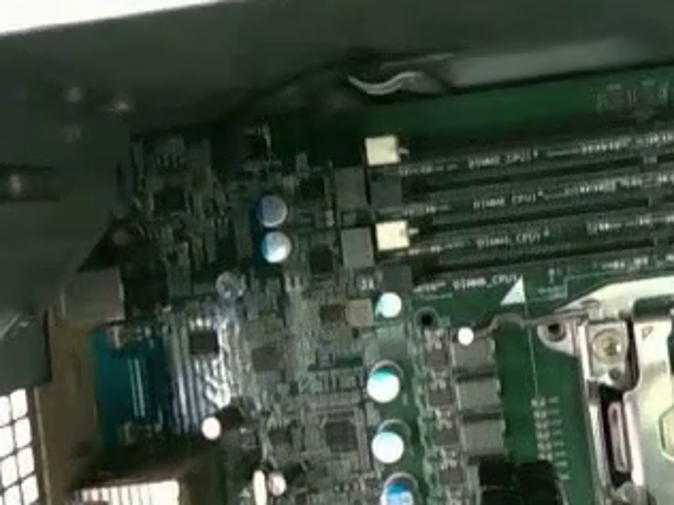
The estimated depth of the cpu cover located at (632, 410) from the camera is 20 centimeters.
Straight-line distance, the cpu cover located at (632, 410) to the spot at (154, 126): 14 centimeters.
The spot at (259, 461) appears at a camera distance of 23 centimeters.
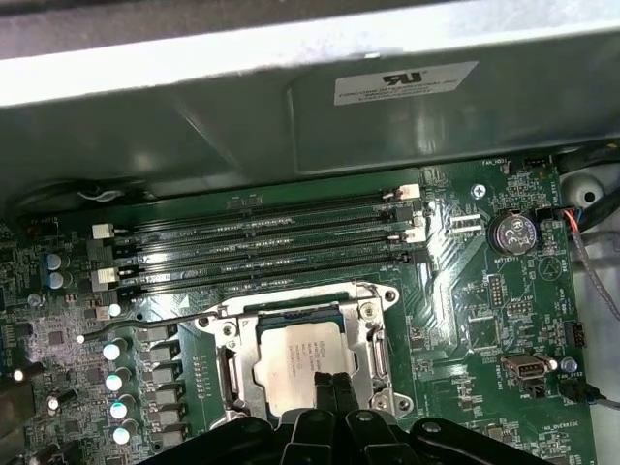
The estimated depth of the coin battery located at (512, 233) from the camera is 19 centimeters.
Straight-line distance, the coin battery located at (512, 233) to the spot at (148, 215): 18 centimeters.
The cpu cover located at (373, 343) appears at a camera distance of 19 centimeters.
